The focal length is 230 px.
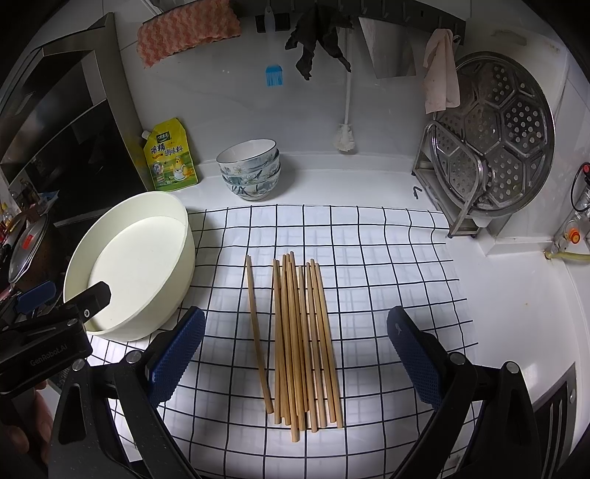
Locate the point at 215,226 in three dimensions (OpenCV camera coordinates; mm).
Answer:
(-148, -45, 395)

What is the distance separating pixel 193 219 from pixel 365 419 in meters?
0.43

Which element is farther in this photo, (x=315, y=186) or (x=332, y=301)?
(x=315, y=186)

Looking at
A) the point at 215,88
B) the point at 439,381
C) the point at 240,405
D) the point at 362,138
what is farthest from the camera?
the point at 362,138

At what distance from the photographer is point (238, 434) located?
0.20 meters

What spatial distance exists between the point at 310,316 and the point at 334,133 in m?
0.38

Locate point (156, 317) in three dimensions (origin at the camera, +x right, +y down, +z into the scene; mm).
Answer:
(-187, 88, 252)

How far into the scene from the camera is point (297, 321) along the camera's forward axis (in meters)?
0.29

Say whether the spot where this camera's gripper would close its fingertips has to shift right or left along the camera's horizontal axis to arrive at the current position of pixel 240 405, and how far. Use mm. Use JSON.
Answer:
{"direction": "left", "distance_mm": 69}

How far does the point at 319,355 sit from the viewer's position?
0.26 metres

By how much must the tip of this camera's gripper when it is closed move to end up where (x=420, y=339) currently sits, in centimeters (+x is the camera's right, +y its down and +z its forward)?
(4.9, -0.1, -5.3)

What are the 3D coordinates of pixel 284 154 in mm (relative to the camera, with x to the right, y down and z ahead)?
(-28, -221, 484)

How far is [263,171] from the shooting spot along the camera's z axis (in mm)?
374

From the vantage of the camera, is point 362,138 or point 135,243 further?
point 362,138

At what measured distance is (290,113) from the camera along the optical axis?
0.41 metres

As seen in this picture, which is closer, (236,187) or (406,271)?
(406,271)

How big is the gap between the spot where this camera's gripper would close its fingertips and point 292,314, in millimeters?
173

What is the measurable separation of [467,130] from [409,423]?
0.46 meters

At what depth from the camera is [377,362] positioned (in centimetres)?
25.2

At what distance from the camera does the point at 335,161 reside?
0.49m

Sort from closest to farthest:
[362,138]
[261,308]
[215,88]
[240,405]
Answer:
[240,405] → [261,308] → [215,88] → [362,138]

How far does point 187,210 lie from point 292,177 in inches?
9.52

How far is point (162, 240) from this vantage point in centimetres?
36.2

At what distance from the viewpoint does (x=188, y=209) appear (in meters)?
0.45

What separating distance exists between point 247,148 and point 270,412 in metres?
0.46

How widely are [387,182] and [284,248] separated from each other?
0.29m

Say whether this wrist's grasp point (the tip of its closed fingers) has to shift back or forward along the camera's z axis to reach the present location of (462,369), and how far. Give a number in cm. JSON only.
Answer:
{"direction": "back", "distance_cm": 7.3}
